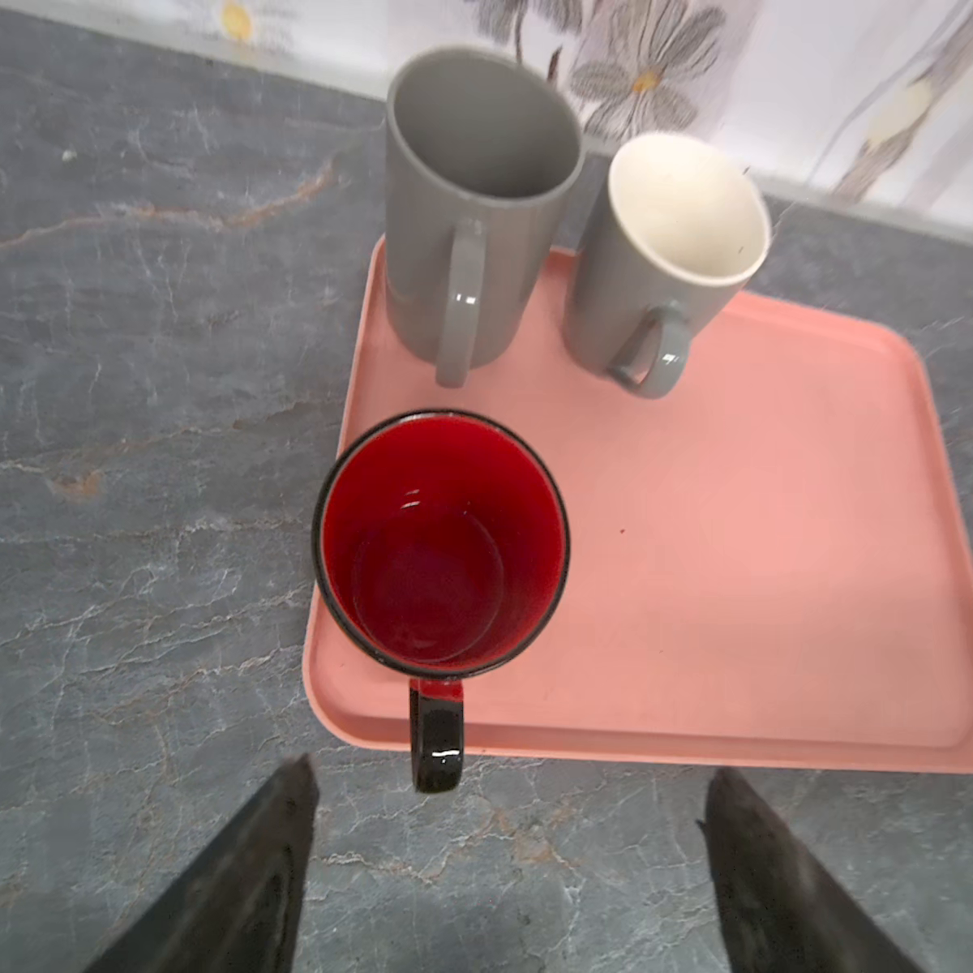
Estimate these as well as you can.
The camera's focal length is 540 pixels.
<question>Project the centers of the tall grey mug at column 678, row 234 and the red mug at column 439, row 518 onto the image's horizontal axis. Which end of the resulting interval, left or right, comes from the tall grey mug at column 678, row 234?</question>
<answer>right</answer>
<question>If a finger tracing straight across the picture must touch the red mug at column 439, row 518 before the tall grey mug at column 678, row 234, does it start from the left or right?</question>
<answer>left</answer>
